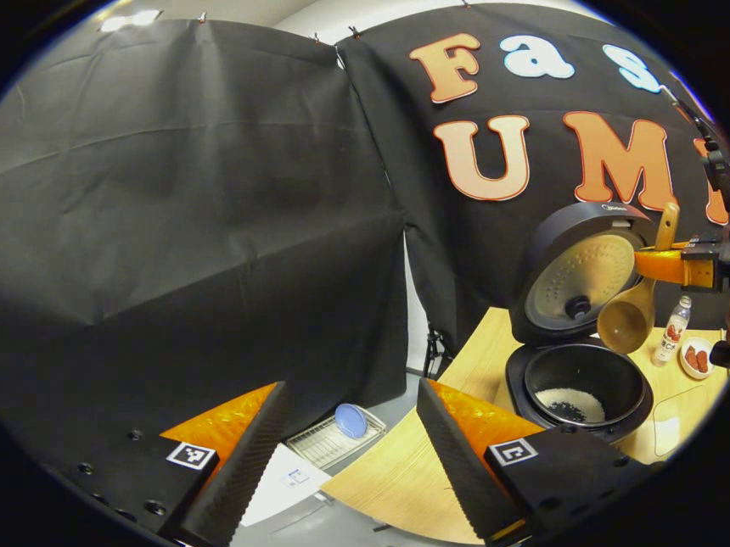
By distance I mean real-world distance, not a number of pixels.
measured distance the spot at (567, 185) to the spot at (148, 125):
114.4 cm.
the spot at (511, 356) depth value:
39.3 cm.
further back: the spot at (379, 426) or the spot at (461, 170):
The spot at (379, 426).
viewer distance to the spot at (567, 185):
62.3 cm.
